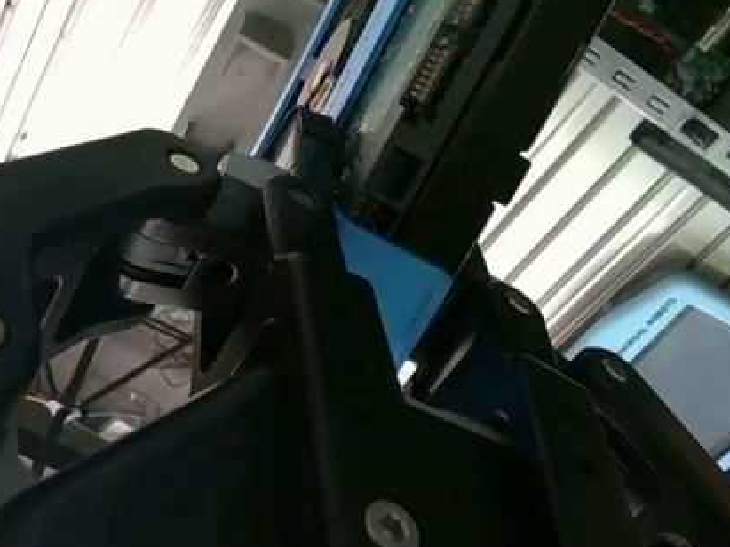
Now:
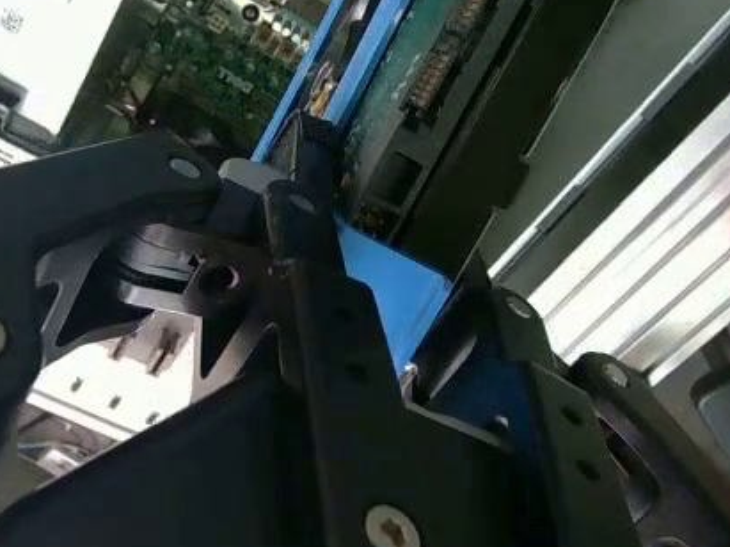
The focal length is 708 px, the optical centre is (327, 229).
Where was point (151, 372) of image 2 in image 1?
hidden
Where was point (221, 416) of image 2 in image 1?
on the gripper
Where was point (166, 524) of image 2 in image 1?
on the gripper
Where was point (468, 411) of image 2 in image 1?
on the gripper
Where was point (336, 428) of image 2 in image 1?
on the gripper
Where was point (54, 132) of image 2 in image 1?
out of view
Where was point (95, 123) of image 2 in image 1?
out of view
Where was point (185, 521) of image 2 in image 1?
on the gripper
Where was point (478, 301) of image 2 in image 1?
on the gripper
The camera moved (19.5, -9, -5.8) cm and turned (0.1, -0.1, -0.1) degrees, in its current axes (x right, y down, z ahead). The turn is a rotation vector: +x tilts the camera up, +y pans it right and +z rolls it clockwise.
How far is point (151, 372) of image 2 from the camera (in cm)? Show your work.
Match in image 1: hidden, so can't triangulate
Depth ≈ 62.0 cm
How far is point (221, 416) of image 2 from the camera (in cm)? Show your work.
Match in image 1: it moves with the camera, so can't triangulate
Depth ≈ 7.6 cm
